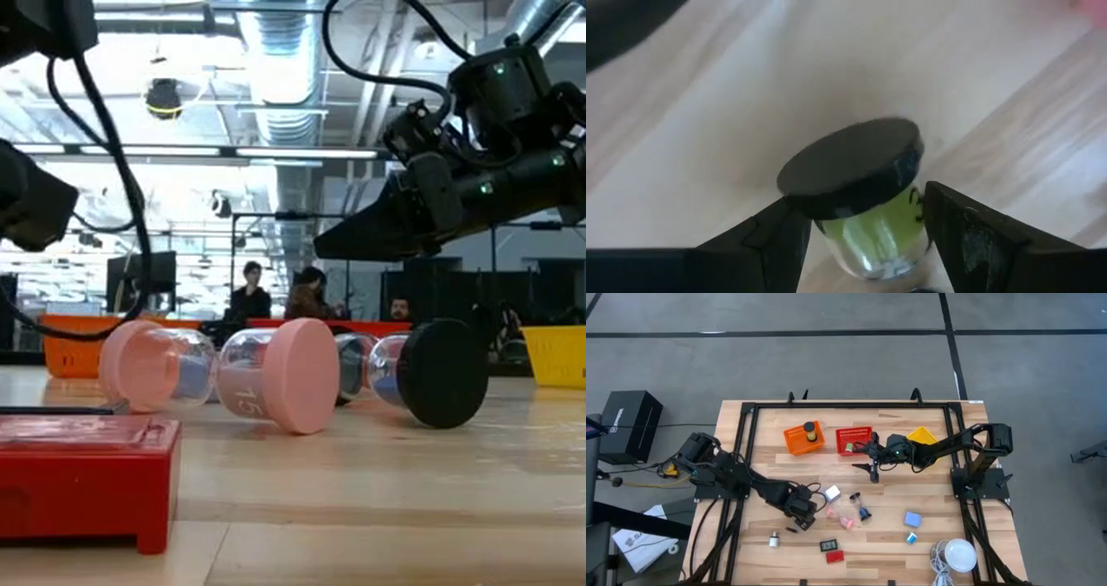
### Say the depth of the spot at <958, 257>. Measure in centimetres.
8.1 centimetres

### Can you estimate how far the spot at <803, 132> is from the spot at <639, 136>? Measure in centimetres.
5.9 centimetres

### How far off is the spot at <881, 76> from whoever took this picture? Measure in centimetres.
10.0 centimetres

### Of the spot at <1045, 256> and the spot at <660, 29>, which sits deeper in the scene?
The spot at <660, 29>

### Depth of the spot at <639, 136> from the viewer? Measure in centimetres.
9.5 centimetres

